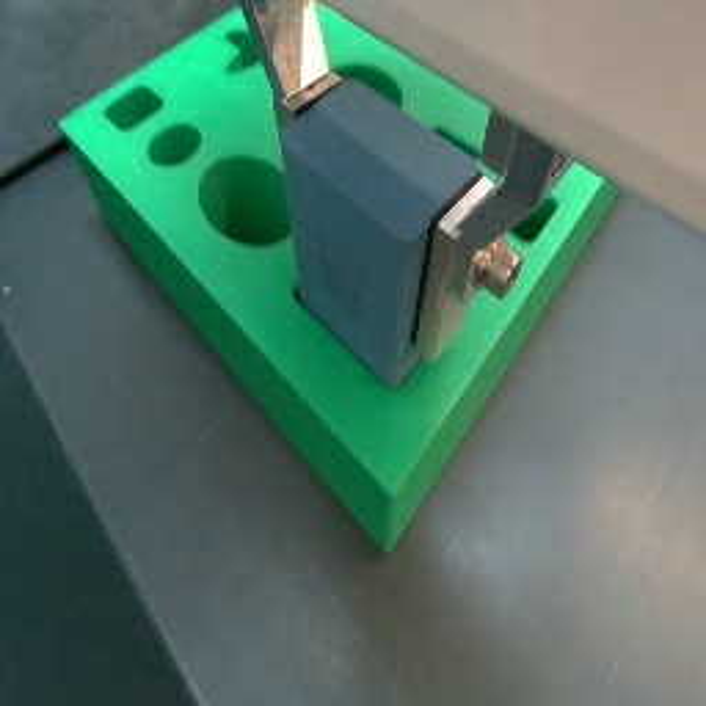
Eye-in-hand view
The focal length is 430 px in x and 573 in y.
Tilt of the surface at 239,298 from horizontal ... 1 degree
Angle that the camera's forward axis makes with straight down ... 35 degrees
